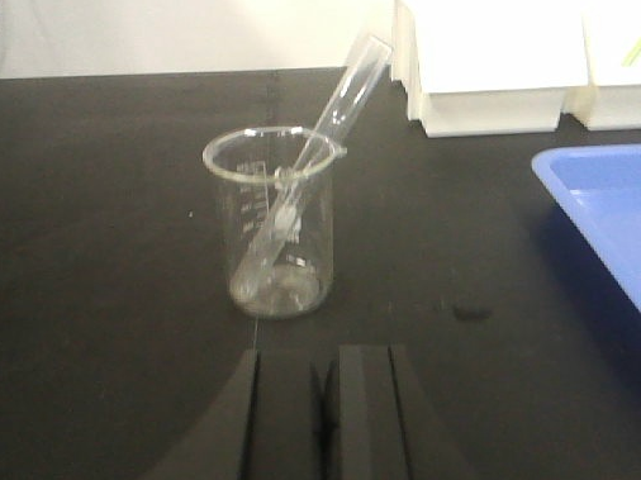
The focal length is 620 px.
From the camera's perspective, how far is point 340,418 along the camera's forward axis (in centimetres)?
9.0

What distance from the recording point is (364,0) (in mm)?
805

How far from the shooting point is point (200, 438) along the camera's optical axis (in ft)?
0.281

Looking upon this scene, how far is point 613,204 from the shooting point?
48.8cm

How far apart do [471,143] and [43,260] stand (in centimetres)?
39.3

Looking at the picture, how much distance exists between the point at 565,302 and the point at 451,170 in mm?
197

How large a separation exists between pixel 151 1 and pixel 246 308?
56.0cm

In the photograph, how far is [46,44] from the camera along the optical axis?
32.13 inches

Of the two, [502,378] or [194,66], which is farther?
[194,66]

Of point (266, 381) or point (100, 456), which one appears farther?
point (100, 456)

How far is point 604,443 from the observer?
0.299m

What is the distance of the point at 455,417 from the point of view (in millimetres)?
315

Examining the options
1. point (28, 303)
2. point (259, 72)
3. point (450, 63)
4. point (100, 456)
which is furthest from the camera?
point (259, 72)

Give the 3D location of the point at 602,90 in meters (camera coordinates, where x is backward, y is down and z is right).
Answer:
(-0.592, -0.142, 0.267)

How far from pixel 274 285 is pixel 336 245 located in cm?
9.3

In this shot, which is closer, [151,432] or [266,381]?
[266,381]

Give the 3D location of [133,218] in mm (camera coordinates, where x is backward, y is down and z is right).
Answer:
(-498, -17, -148)

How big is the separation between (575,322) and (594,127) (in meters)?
0.317

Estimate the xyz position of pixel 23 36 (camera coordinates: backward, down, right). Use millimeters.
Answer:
(-809, -262, -381)

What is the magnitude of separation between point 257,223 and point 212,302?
7.9cm

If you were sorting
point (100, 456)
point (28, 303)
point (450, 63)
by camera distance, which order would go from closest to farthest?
point (100, 456) < point (28, 303) < point (450, 63)

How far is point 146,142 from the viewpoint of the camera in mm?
631

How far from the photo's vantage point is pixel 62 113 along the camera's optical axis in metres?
0.712
